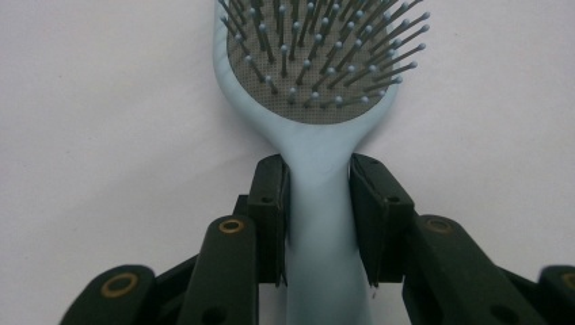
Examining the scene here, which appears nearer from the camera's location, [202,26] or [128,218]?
[128,218]

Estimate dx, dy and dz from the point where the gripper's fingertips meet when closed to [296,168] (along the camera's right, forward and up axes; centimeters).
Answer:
(-0.7, -2.4, 0.6)

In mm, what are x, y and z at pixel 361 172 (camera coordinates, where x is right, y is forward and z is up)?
(21, 86, -3)

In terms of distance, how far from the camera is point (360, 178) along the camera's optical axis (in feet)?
0.27

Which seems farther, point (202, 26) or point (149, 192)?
point (202, 26)

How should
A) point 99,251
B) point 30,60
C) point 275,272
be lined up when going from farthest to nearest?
1. point 30,60
2. point 99,251
3. point 275,272

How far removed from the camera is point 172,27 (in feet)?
0.44

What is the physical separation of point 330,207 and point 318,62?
0.04 metres

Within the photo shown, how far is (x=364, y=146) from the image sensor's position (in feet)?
0.38

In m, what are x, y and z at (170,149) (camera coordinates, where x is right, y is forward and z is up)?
(-0.047, 0.118, 0.005)

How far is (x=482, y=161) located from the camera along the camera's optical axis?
4.52 inches

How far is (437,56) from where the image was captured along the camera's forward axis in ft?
0.42

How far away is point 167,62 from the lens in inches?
5.09

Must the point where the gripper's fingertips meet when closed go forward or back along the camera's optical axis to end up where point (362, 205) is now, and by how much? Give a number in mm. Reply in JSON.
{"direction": "back", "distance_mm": 32}

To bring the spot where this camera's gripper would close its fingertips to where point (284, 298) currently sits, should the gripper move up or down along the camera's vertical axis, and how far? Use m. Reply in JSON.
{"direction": "down", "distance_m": 0.037}

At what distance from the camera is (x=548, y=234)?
0.11m

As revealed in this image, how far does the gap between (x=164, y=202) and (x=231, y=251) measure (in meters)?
0.06

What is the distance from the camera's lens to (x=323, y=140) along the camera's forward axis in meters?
0.09

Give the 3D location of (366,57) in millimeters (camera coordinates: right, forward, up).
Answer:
(24, 90, 32)

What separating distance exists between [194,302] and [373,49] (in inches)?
3.21

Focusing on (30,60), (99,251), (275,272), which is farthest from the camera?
(30,60)

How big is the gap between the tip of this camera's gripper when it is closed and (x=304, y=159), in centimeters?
2.6

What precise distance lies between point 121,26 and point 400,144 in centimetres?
13.5

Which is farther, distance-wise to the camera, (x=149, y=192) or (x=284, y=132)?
(x=149, y=192)

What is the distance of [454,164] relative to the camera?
4.51 inches

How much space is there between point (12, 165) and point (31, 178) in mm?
10

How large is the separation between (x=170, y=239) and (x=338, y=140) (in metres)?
0.07
